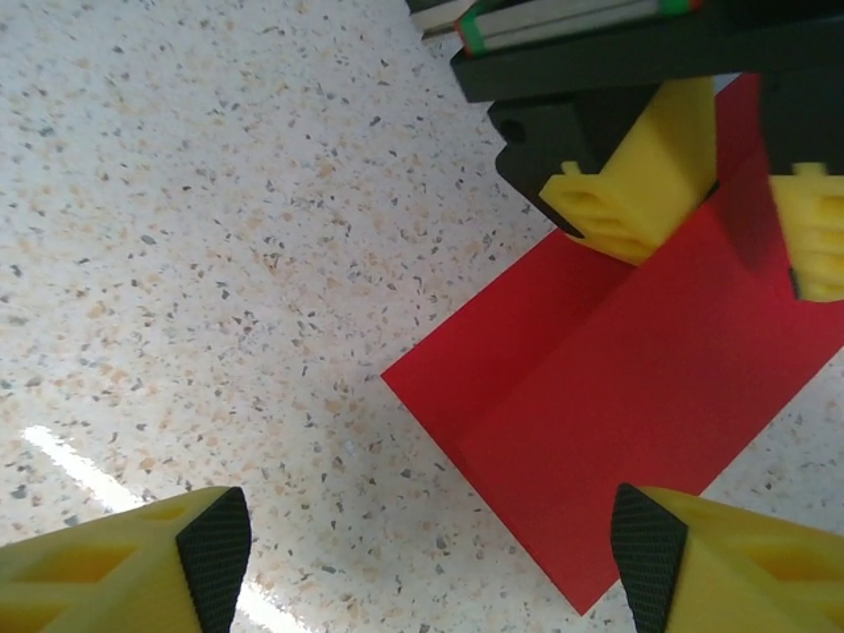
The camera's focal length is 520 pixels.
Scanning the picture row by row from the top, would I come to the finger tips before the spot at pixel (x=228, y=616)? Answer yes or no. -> yes
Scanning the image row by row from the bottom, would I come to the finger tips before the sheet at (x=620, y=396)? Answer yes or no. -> yes
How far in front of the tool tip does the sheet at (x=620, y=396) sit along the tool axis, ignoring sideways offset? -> 2.7in
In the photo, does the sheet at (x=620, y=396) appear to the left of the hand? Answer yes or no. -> no
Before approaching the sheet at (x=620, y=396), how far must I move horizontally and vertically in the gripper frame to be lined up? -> right by 2.4in; down by 0.8in
